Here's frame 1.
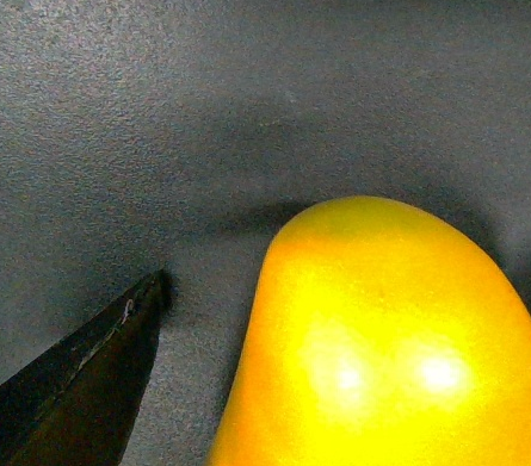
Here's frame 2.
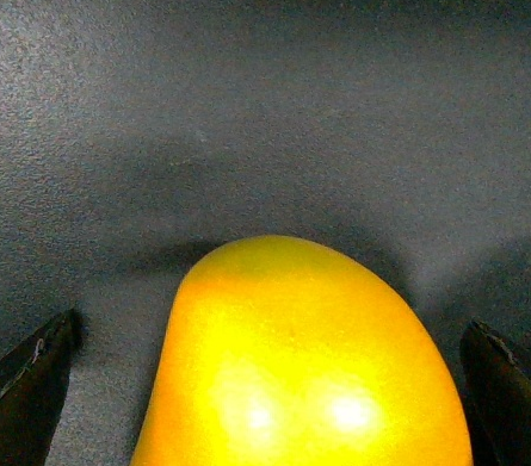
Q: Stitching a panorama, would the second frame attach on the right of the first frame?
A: yes
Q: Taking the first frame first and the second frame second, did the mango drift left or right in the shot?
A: left
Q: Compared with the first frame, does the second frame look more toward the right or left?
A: right
